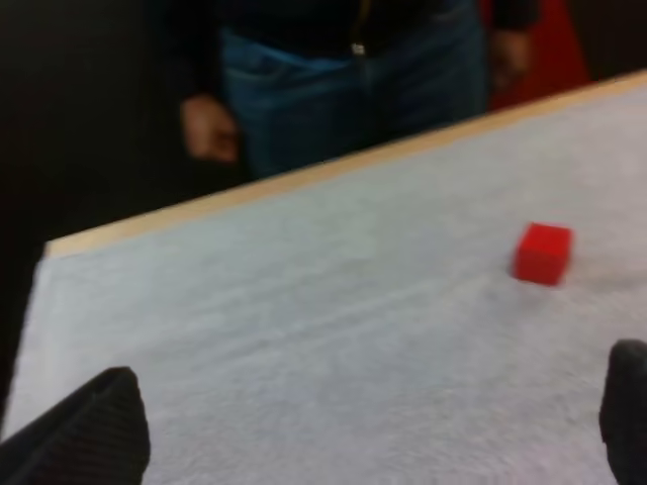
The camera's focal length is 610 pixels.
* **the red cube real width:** 4 centimeters
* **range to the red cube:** 48 centimeters
